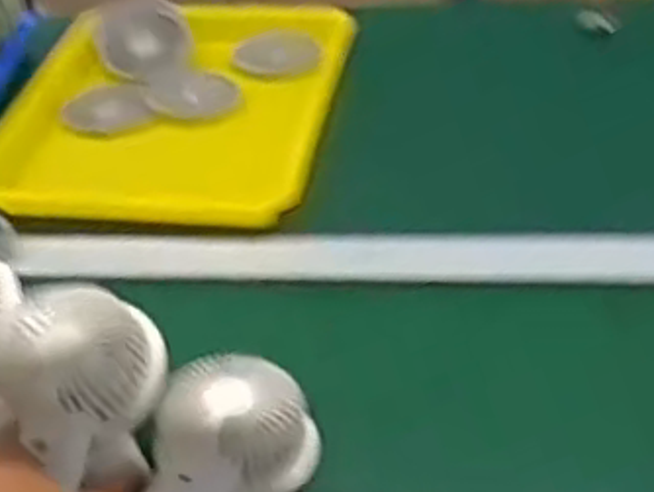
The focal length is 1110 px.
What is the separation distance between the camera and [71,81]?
94.3 cm

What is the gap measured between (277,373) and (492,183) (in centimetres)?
45.0

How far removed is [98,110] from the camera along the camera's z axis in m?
0.904

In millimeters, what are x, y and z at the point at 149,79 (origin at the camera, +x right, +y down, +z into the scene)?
(-149, -140, 937)

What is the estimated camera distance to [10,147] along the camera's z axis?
33.37 inches

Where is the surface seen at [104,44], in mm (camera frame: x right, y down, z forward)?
(-194, -176, 971)

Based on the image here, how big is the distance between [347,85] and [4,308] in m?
0.464

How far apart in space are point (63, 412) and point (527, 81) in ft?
1.904

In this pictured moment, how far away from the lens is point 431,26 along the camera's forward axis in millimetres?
989

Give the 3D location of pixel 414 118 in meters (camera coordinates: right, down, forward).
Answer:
(0.075, -0.111, 1.006)

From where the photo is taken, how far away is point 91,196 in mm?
799

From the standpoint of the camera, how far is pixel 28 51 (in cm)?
103.8

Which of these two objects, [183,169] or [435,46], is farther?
[435,46]

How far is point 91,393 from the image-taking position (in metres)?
0.585

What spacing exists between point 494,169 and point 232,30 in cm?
26.2

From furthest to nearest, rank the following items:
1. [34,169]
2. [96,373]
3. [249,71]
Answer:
[249,71] > [34,169] > [96,373]

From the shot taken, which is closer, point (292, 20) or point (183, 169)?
point (183, 169)

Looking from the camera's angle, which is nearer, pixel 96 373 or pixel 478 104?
pixel 96 373

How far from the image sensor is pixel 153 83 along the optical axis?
36.83 inches

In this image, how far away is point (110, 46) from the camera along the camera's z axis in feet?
3.170

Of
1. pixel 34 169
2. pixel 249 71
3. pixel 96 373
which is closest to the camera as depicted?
pixel 96 373

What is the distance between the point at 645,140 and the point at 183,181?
1.383 feet

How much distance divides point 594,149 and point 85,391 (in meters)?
0.577
